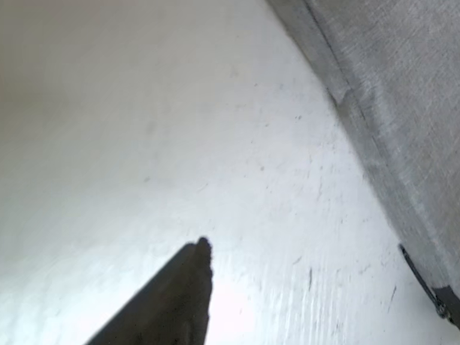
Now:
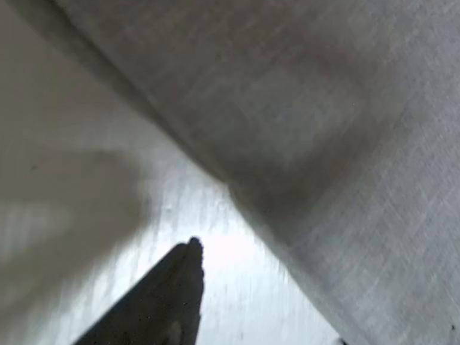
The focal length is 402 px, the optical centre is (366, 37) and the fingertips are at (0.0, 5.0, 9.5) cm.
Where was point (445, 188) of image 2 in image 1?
out of view
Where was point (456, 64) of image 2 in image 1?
out of view
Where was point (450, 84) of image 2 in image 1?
out of view
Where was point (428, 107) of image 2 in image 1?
[452, 74]
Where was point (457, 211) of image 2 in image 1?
out of view
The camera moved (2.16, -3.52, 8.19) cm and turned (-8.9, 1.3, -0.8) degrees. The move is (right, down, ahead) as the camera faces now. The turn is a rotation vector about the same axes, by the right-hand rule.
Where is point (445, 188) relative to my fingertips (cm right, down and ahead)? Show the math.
Match in image 1: out of view, so can't triangulate
Estimated depth: about 13.3 cm
Right of the camera: about 2.6 cm
Down from the camera: about 4.7 cm
From the fingertips = (right, down, depth) - fingertips = (2.6, 4.7, 13.3) - (0.0, 5.0, 9.5) = (2.6, -0.3, 3.8) cm
If I closed now, would that point be between the fingertips? no
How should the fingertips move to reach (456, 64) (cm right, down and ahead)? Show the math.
Match in image 1: out of view, so can't triangulate
Estimated depth: about 12.5 cm
Right of the camera = (x - centre x) * depth / focal length = (456 - 366) * 12.5 / 402 = 2.8 cm
Down from the camera = (y - centre y) * depth / focal length = (64 - 37) * 12.5 / 402 = 0.8 cm
From the fingertips = (right, down, depth) - fingertips = (2.8, 0.8, 12.5) - (0.0, 5.0, 9.5) = (2.8, -4.2, 3.0) cm
If I closed now, would that point be between the fingertips? no
